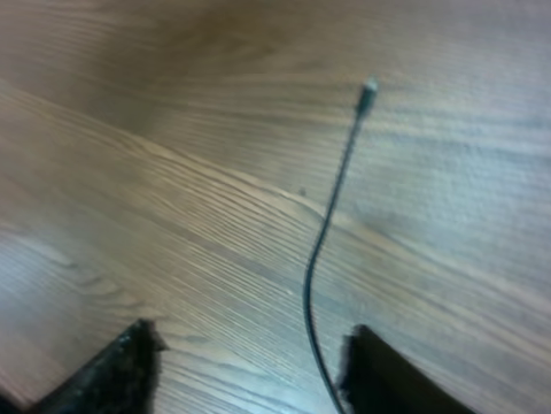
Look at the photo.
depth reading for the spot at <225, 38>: 36.2 cm
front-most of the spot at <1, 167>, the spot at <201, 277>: The spot at <201, 277>
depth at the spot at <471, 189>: 29.7 cm
